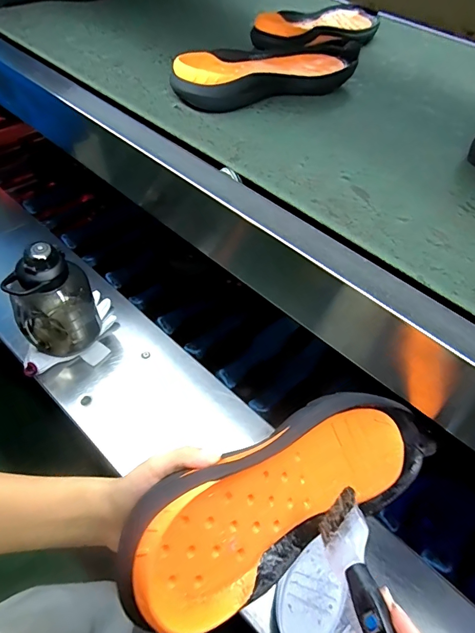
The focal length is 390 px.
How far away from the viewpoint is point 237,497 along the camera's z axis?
297 mm

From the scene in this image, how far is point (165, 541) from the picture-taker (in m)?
0.264

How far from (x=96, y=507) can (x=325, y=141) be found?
0.479 metres

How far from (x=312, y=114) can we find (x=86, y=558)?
752 millimetres

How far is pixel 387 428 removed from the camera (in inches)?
15.14

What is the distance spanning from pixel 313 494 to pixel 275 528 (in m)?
0.047

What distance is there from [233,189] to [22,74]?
373 mm

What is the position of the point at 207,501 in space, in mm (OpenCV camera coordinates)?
(-22, 136, 284)

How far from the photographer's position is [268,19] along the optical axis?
60.8cm

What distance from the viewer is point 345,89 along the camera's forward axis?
597 millimetres

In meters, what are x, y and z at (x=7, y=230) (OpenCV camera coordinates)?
(-0.545, -0.205, 0.917)

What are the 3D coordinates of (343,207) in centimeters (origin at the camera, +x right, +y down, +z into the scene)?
(11.6, -12.0, 42.3)

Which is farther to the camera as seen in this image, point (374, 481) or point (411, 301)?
point (374, 481)

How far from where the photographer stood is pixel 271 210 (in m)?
0.403

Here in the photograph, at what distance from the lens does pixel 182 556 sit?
270 mm

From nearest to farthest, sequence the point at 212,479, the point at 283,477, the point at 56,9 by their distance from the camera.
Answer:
the point at 212,479
the point at 283,477
the point at 56,9

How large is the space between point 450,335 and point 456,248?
119 mm

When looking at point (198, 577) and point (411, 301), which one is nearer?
point (198, 577)

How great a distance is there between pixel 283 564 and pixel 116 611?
29.1 centimetres

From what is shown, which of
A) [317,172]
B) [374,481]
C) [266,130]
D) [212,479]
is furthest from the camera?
[266,130]

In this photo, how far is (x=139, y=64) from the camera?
58.5 cm

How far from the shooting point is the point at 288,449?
0.324 m
